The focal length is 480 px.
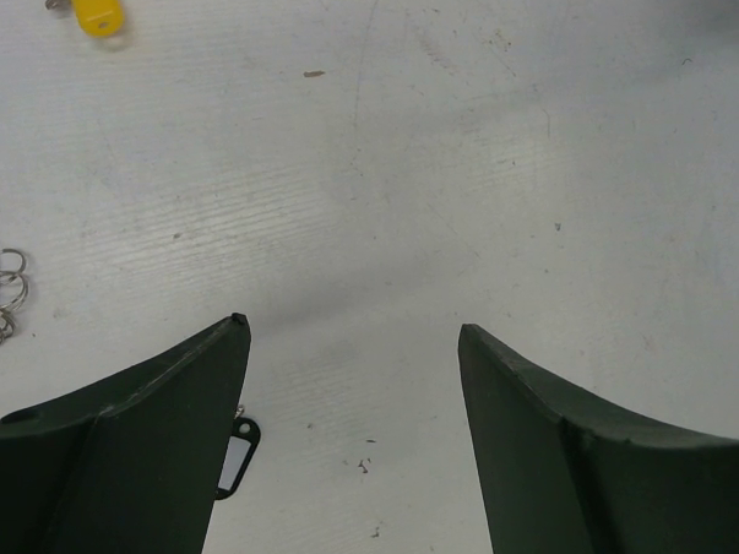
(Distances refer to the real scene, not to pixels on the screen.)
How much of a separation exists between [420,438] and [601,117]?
0.248 meters

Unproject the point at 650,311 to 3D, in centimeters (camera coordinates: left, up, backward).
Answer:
(-20.0, -2.5, -34.1)

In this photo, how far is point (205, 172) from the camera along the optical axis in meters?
0.270

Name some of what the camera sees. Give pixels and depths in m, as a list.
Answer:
- yellow key (98, 4): 0.244 m

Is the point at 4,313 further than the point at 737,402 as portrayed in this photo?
No

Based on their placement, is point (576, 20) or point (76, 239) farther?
point (576, 20)

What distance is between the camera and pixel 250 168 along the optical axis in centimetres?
27.6

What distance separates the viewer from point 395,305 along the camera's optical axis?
0.975 ft

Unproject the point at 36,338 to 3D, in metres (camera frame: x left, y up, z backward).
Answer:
(0.176, -0.033, -0.251)

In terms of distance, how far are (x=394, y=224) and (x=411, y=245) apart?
17 mm

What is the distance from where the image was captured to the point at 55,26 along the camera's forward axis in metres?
0.252

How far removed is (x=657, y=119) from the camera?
341 millimetres

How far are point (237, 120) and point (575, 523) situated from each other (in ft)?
0.865

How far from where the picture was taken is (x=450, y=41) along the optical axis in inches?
11.97

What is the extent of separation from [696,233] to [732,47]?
14.3cm

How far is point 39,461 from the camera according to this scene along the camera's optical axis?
0.057m

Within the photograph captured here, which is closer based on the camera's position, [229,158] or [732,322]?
[229,158]

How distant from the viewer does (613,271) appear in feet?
1.093
